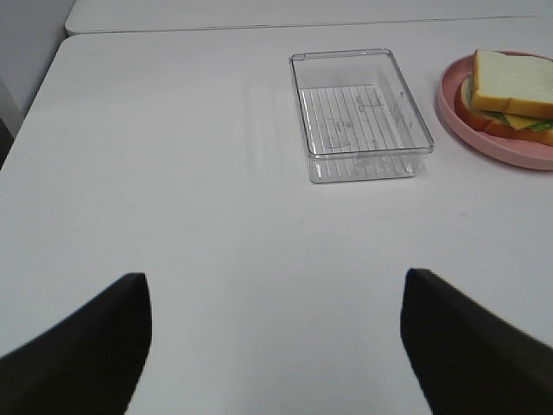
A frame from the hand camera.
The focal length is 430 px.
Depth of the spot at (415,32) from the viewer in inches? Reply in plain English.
It's about 26.9 in away.
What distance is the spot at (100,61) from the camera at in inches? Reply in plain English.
Close to 24.8 in.
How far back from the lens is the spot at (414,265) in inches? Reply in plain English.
It's about 16.1 in away.
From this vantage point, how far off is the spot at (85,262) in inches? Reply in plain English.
Somewhere near 16.2 in.
